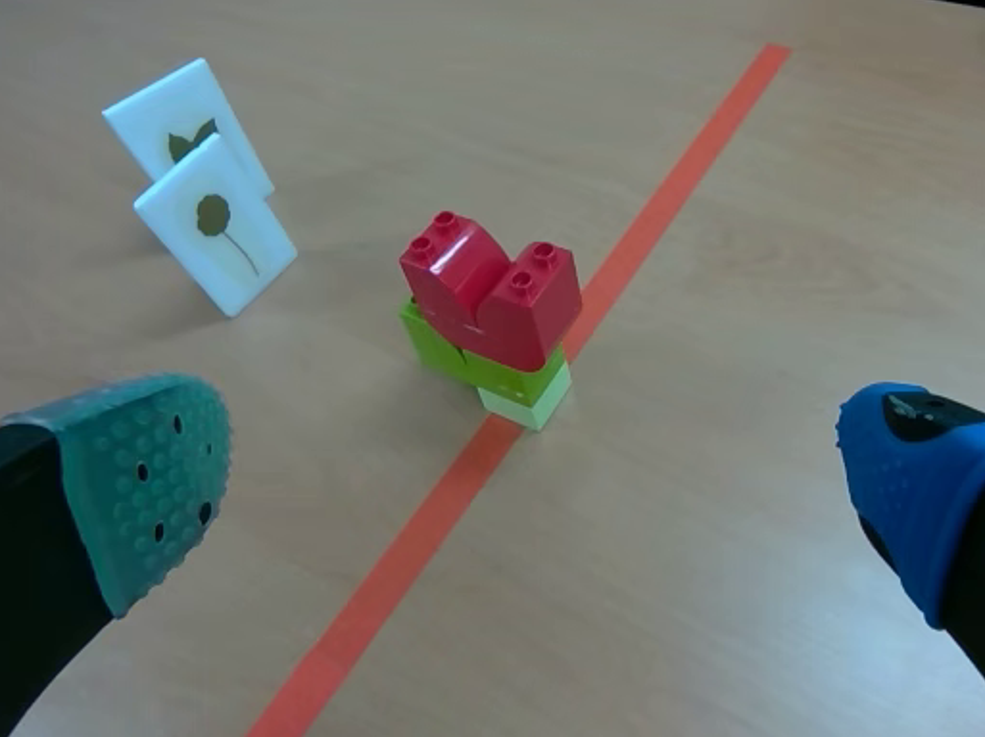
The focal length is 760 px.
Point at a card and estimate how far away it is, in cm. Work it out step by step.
Position in the image: (206, 212)
Edge pixels: (181, 261), (258, 194)
Size in the image = √((258 - 181)² + (261 - 194)²) = 102 px
True size ≈ 5.7 cm
Distance from the camera = focal length × true size / size in the image = 760 × 5.7 / 102 = 42.5 cm
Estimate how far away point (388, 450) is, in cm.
36.9
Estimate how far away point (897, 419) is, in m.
0.096
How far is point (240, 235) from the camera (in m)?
0.415
